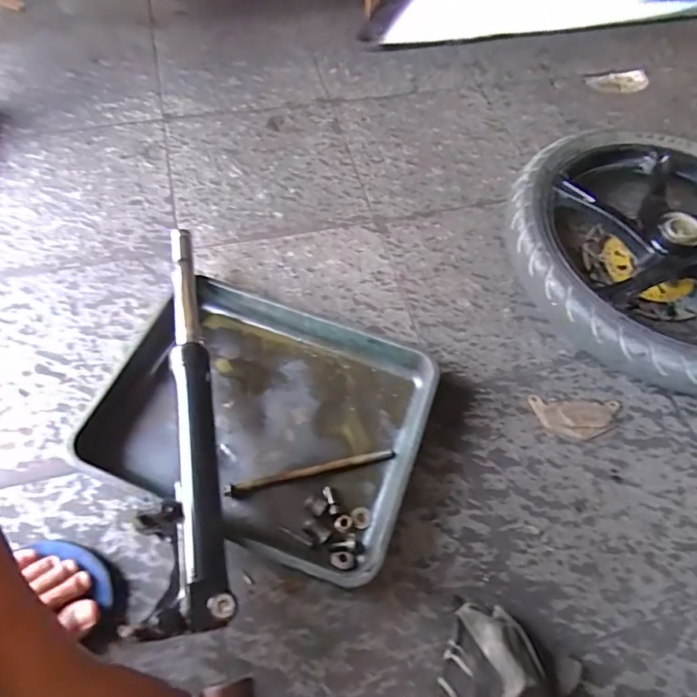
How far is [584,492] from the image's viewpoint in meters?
0.574

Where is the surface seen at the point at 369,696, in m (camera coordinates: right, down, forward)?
(0.020, 0.330, 0.468)

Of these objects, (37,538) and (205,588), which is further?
(37,538)

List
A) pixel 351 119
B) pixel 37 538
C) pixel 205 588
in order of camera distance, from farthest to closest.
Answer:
pixel 351 119 > pixel 37 538 > pixel 205 588

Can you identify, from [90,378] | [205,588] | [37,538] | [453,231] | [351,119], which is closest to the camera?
[205,588]

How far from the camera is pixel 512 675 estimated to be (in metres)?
0.451

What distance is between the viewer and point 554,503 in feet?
1.853

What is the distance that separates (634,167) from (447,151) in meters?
0.294

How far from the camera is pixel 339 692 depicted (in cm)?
46.9

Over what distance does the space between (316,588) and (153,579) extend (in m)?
0.167

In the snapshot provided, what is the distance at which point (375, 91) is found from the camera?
2.983 ft

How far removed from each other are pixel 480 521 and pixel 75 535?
17.14 inches

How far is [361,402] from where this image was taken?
0.606m

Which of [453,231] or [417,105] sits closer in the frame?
[453,231]

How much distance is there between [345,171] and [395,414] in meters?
0.434

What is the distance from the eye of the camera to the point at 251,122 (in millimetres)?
851

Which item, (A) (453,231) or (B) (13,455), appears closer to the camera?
(B) (13,455)

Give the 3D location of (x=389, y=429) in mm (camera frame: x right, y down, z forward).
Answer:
(49, 97, 588)

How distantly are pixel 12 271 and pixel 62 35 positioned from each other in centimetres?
58.8

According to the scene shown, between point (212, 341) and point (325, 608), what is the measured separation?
34.9 centimetres

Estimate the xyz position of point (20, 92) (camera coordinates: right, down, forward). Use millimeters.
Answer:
(-572, -447, 861)

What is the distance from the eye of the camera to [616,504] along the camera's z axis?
57.0cm

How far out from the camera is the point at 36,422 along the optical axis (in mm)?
576
